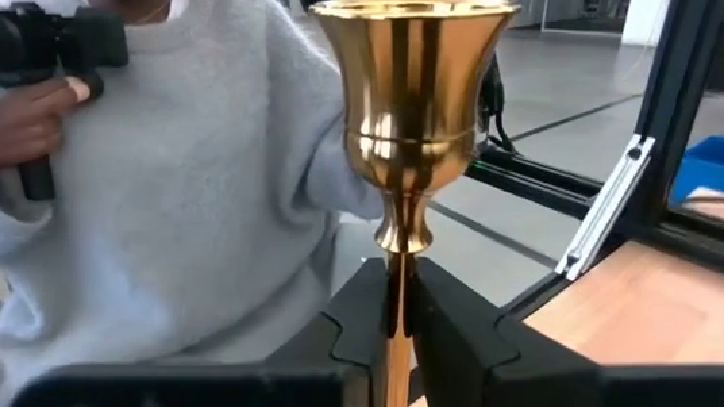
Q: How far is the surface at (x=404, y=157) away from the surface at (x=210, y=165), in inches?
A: 14.1
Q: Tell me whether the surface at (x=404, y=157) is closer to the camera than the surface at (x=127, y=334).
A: Yes
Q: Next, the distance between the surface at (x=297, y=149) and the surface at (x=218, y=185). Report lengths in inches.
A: 3.7
